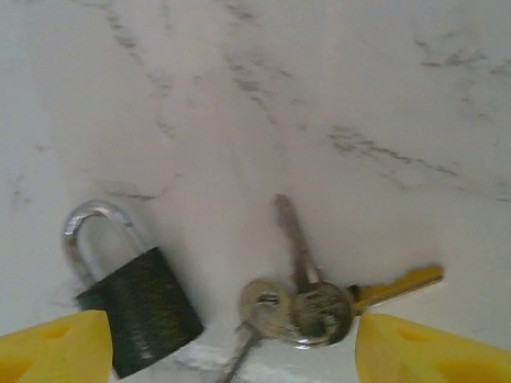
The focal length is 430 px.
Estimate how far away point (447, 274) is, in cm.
10.3
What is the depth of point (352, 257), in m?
0.110
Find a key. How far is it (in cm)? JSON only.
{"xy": [322, 310], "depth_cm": 10.9}
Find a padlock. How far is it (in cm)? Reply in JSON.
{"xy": [154, 320], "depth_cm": 11.9}
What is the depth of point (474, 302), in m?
0.101
